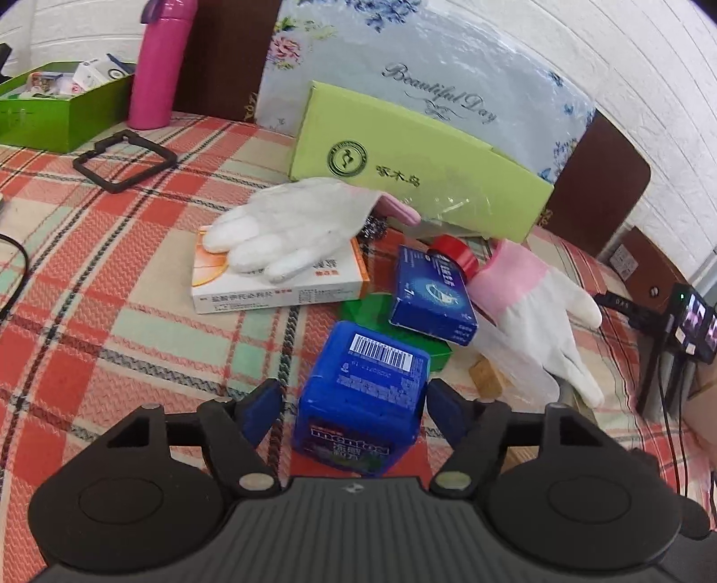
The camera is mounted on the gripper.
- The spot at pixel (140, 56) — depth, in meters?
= 0.268
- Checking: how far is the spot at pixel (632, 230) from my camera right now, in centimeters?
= 52.0
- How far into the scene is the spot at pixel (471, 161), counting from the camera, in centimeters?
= 28.9
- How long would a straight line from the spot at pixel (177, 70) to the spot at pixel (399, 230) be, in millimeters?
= 362
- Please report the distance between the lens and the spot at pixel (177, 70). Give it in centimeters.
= 31.1
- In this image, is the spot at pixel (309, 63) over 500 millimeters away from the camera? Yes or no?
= no
